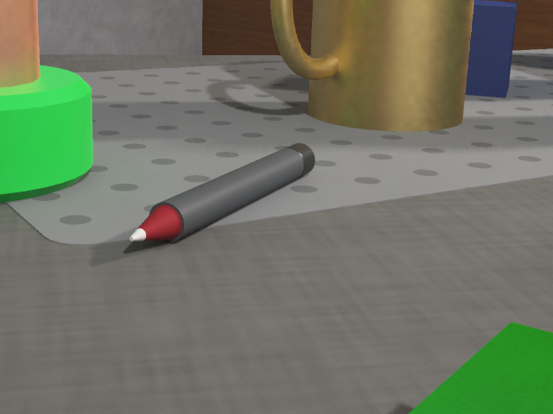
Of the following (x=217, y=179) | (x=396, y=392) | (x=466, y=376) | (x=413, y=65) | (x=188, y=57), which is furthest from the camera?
(x=188, y=57)

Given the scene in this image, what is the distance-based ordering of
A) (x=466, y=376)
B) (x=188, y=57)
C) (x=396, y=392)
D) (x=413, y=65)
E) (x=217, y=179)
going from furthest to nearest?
(x=188, y=57), (x=413, y=65), (x=217, y=179), (x=396, y=392), (x=466, y=376)

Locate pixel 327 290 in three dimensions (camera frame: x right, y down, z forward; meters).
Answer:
(0.013, 0.022, 0.241)

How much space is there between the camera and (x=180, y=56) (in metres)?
0.657

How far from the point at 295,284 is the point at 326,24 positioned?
0.222m

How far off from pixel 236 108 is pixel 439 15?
0.114 metres

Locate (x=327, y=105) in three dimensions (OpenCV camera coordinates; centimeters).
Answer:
(2.4, -4.9, 44.6)

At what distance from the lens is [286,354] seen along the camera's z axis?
0.204m

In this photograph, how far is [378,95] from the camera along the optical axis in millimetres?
430

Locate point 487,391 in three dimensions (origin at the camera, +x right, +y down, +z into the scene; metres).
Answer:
(0.029, 0.025, 0.127)

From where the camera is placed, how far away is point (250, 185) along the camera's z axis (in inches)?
11.92

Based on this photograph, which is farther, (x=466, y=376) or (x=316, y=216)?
(x=316, y=216)

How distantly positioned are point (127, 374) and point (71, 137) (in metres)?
0.141

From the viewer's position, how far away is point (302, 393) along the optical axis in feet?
0.613

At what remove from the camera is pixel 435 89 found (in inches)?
17.06

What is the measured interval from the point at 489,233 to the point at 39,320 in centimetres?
14.4

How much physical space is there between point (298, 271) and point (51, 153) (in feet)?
0.338

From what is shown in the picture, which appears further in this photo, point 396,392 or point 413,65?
point 413,65

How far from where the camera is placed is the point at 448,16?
1.398 feet

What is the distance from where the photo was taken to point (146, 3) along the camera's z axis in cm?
397.5

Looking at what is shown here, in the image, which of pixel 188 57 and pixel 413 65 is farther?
pixel 188 57

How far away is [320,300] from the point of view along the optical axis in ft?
0.768

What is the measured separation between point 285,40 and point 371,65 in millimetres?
42
